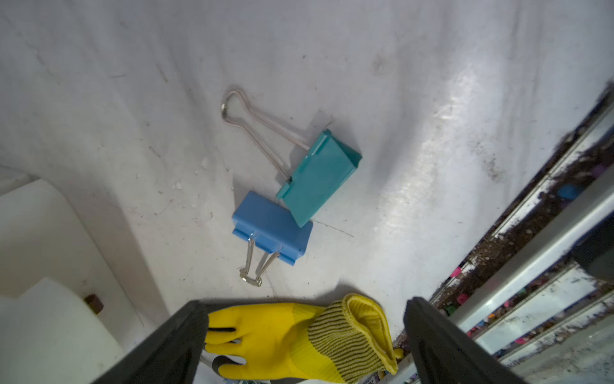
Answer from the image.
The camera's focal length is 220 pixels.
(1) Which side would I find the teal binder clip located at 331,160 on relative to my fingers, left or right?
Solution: right
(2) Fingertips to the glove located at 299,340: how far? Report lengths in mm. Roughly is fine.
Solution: 129 mm
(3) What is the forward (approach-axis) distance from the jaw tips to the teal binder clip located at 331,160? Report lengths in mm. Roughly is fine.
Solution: 44 mm
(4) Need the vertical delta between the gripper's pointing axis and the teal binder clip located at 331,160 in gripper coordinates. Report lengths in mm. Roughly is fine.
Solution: up 49 mm
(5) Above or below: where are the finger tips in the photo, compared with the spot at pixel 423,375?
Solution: above
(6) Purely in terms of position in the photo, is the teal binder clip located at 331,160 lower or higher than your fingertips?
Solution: higher
